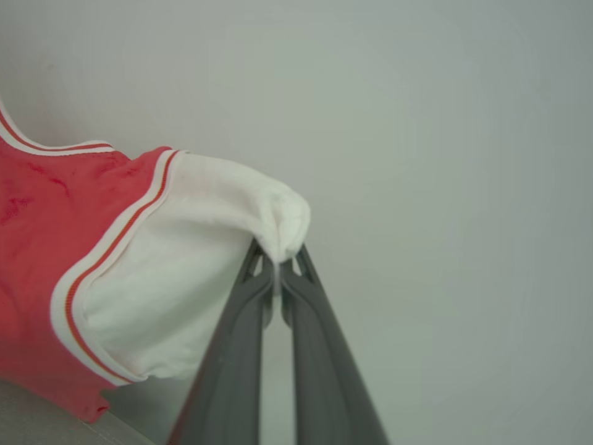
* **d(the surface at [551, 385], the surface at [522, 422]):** 59 mm
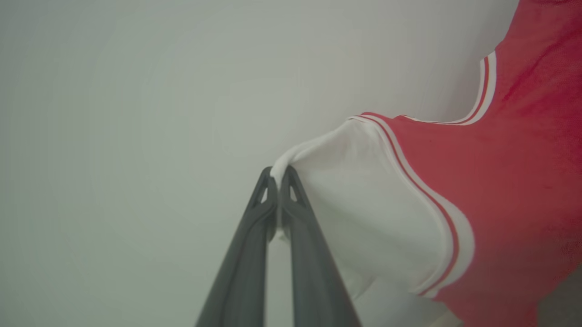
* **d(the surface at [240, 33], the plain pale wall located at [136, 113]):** 157 mm
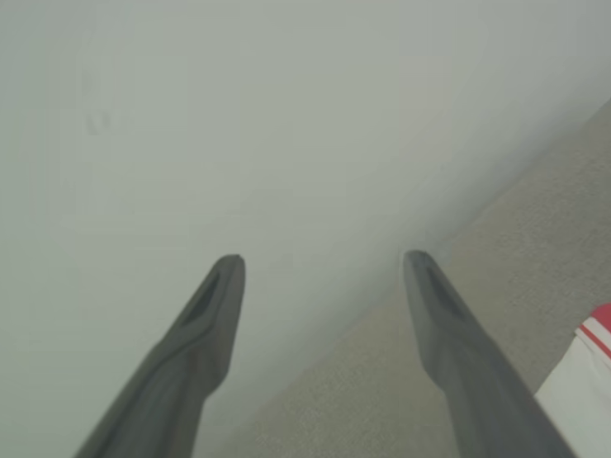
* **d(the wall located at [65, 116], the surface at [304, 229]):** 247 mm
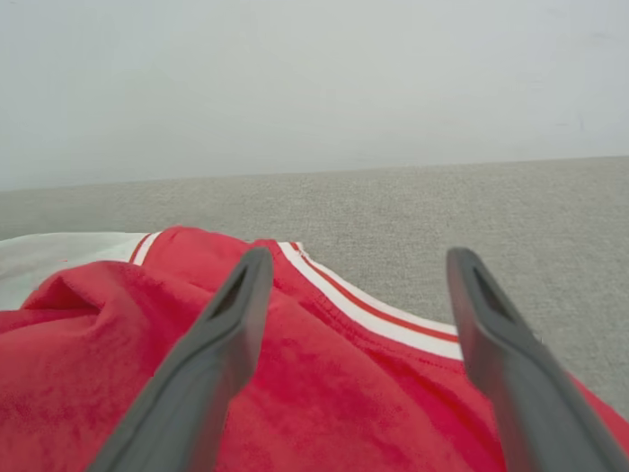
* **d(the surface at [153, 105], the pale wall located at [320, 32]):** 224 mm
